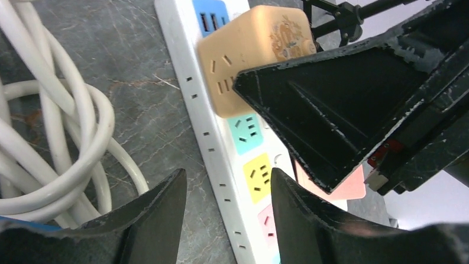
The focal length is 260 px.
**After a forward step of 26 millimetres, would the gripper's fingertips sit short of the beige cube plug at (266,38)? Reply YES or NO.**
YES

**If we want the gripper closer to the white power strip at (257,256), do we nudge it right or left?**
right

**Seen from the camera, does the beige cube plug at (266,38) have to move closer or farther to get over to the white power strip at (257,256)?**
farther

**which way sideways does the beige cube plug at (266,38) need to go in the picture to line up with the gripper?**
left

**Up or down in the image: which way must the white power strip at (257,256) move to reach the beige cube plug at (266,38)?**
up

